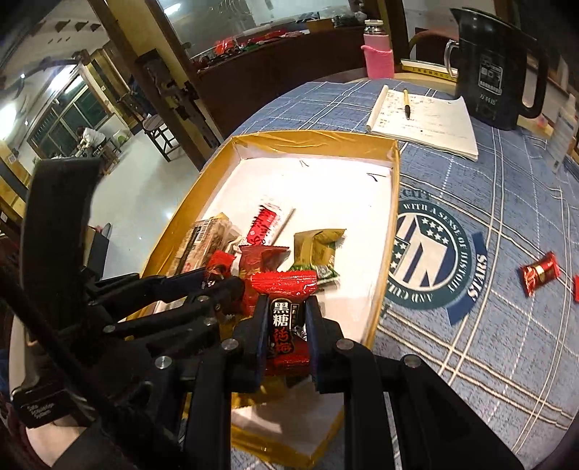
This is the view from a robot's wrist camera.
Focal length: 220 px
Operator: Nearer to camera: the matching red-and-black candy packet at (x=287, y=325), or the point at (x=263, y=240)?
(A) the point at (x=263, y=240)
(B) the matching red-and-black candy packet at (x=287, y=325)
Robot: B
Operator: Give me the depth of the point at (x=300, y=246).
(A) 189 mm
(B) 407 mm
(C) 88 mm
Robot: A
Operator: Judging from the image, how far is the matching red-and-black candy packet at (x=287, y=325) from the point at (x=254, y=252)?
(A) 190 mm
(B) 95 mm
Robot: B
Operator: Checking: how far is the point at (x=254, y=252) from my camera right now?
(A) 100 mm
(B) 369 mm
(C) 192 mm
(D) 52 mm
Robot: C
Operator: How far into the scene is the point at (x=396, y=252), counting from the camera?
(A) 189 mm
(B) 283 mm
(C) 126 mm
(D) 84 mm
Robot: A
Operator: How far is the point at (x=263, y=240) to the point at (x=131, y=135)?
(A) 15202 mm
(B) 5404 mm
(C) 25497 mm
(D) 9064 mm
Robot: B
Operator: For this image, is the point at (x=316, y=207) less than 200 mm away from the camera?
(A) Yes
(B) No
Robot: B
